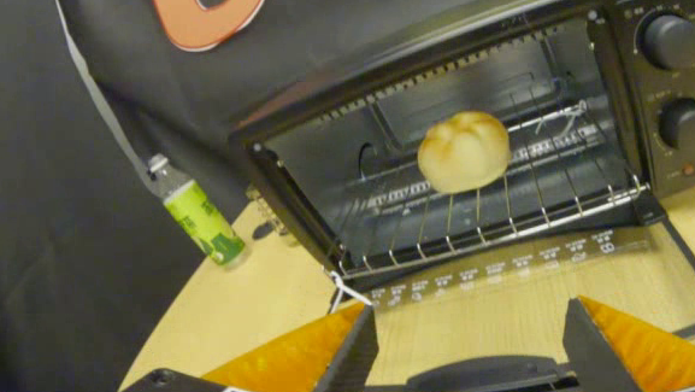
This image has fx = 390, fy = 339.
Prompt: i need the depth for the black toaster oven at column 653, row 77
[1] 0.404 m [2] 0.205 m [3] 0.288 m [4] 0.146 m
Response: 4

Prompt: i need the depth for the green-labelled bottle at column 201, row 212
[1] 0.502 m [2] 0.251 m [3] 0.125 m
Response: 1

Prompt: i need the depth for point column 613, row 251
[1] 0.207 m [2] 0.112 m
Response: 1

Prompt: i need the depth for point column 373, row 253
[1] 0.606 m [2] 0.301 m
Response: 2

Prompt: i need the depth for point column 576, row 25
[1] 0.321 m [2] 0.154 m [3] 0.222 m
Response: 2

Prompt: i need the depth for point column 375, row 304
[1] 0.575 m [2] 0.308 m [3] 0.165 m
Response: 2

